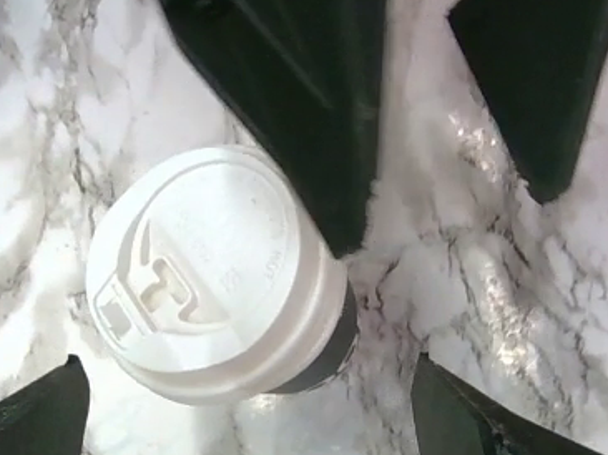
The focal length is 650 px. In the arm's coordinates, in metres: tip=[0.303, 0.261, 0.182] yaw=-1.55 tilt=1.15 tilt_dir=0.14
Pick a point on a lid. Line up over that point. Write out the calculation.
Lid: at (193, 253)
Going straight down, the gripper lands at: (355, 427)
Offset right in the picture ≈ -0.033 m
Offset up in the picture ≈ 0.050 m
Picture right, in the arm's axes = (cos(yaw), sin(yaw)) = (cos(-1.55), sin(-1.55)) = (0.021, -1.000)
Picture up, in the arm's axes = (-sin(yaw), cos(yaw)) = (1.000, 0.021)
Move = offset right × picture right + offset up × picture up = -0.033 × (0.021, -1.000) + 0.050 × (1.000, 0.021) = (0.049, 0.034) m
Goal = tip + move = (0.303, 0.261) + (0.049, 0.034) = (0.352, 0.295) m
Distance to move = √(0.049² + 0.034²) = 0.060 m
Lined up before the move (within 0.02 m)? 0.060 ≥ 0.02, so no
